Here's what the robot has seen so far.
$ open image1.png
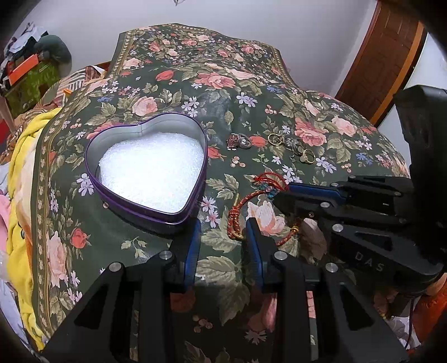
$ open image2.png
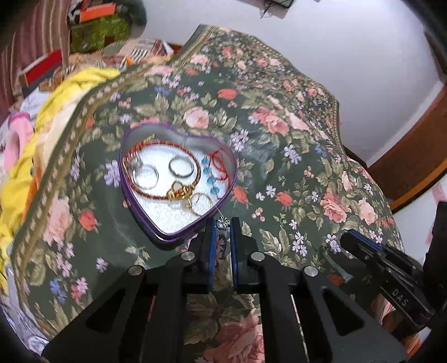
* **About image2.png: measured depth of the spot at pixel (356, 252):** 11.9 cm
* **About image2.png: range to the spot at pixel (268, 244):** 15.8 cm
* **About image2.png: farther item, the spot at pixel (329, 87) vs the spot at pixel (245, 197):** the spot at pixel (329, 87)
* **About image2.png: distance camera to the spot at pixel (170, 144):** 14.4 cm
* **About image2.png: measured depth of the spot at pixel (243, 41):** 52.9 cm
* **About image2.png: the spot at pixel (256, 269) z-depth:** 7.1 cm
